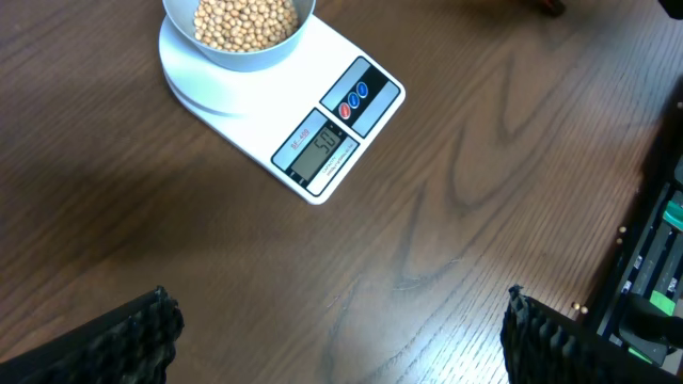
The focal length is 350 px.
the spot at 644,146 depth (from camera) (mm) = 394
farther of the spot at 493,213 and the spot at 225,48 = spot at 493,213
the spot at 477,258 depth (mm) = 340
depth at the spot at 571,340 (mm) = 72
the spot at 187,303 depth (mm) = 298
